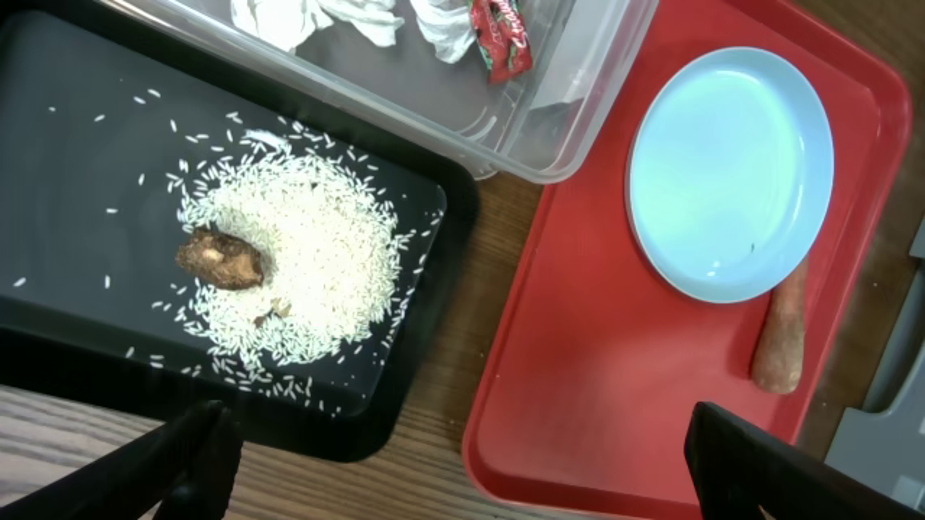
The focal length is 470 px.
Would turning the camera right swing it away from or toward the light blue bowl located at (733, 156)? -> toward
Panning which way, right or left, would carry the light blue bowl located at (733, 156) out of view before it ever reaches the centre? -> left
Would the black tray located at (75, 159) have to move rightward in the picture to reach its centre? -> yes
